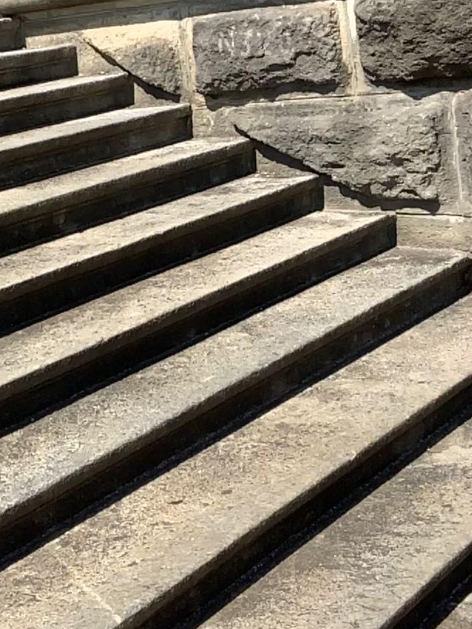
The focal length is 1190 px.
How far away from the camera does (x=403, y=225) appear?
4354 millimetres

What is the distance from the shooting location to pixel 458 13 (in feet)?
13.0

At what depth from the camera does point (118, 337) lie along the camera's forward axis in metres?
3.42

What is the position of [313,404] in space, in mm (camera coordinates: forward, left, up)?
(3387, -218, -252)

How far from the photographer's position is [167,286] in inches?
146

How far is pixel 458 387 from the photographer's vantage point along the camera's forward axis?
359 cm

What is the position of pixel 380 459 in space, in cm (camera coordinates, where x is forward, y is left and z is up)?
(326, -39, -39)

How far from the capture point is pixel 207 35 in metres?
4.59

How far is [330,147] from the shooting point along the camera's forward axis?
14.6 feet

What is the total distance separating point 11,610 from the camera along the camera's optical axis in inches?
96.5

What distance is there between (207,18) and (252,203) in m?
0.76

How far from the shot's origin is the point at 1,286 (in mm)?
3482

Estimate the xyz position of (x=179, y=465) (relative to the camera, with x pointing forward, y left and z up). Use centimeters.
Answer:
(303, 14, -38)
